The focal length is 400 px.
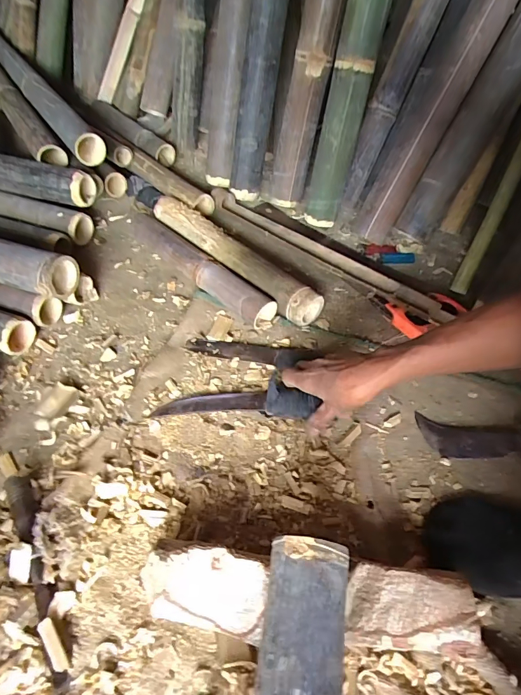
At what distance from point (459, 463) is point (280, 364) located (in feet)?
0.947

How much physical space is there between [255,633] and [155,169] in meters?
0.876

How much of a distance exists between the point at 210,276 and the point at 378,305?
0.299 metres

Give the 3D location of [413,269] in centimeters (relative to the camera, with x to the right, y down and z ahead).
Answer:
(29.6, -15.0, 78.2)

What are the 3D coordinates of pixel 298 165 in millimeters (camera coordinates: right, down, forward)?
(79, -375, 836)

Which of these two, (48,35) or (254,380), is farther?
(48,35)

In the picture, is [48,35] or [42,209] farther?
[48,35]

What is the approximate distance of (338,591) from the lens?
0.354 meters

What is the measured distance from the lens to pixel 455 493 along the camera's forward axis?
1.708 feet

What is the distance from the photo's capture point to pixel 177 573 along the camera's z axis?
41.2 cm

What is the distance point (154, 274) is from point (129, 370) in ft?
0.740

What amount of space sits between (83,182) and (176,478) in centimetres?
61.7

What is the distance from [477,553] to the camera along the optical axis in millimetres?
439

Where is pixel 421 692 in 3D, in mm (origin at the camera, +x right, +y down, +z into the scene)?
(158, 339, 394)

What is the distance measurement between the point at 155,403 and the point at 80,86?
1.113 metres

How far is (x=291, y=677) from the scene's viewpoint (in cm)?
31.4

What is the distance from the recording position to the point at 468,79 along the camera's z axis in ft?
2.276

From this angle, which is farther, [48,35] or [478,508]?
[48,35]

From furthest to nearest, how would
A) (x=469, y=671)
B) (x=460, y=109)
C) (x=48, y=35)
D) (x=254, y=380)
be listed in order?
(x=48, y=35)
(x=460, y=109)
(x=254, y=380)
(x=469, y=671)

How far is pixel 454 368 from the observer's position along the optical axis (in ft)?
1.503

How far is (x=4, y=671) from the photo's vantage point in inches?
15.67

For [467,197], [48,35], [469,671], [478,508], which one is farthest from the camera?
[48,35]

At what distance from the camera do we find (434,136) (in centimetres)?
72.2
